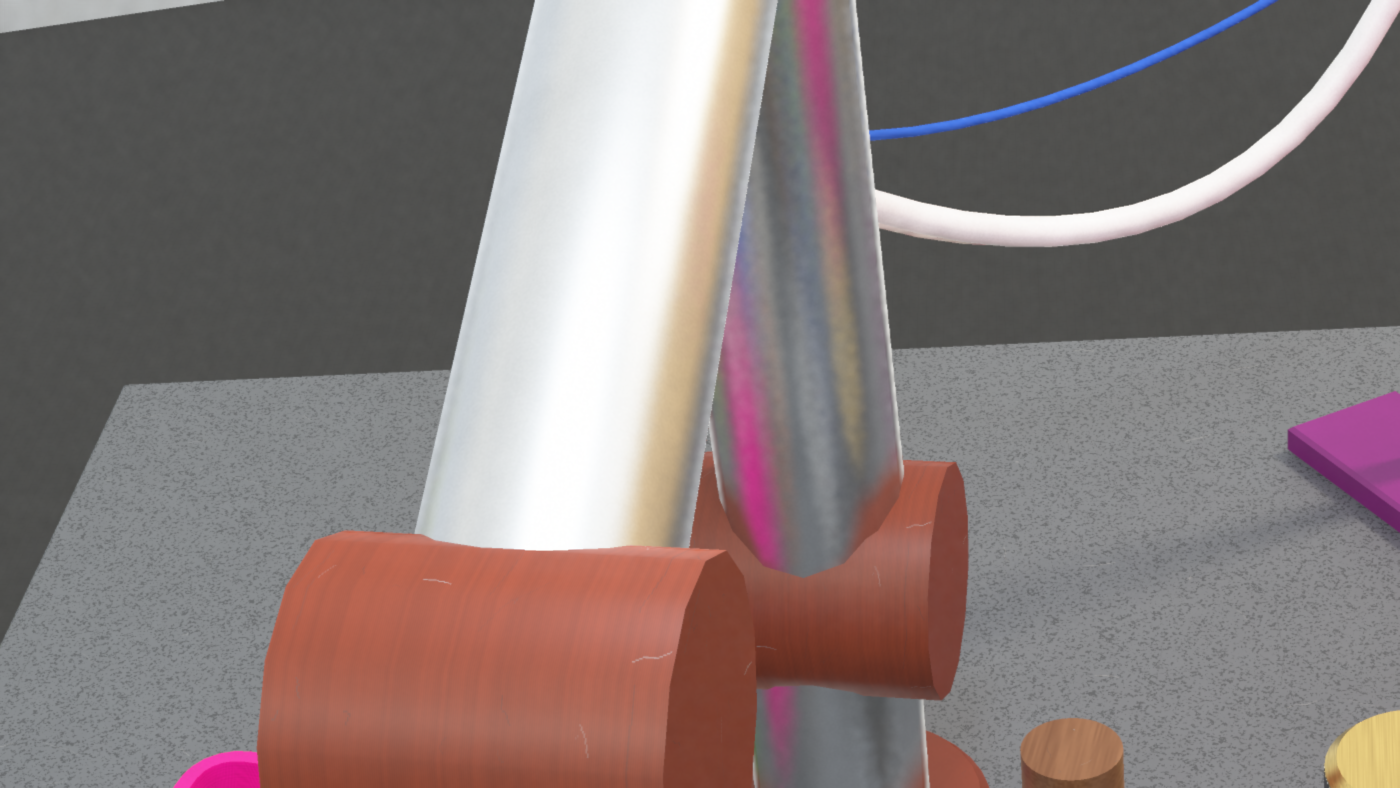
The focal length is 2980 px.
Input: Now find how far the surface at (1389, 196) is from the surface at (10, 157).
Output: Approx. 1.52 m
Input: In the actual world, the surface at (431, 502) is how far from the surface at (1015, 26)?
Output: Approx. 2.75 m
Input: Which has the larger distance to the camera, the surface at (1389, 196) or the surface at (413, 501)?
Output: The surface at (1389, 196)
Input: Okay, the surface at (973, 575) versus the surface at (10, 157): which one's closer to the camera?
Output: The surface at (973, 575)
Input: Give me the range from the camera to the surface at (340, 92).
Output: Approx. 3.43 m
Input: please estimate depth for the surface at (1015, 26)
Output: Approx. 3.41 m
